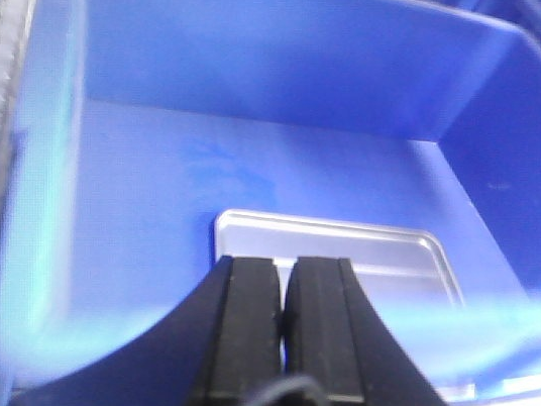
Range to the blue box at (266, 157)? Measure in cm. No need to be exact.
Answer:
51 cm
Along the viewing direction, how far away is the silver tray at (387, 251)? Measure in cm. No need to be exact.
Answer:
48 cm
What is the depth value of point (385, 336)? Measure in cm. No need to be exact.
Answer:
9 cm
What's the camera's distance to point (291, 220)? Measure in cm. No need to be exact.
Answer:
45 cm
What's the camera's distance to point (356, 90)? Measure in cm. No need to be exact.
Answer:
54 cm
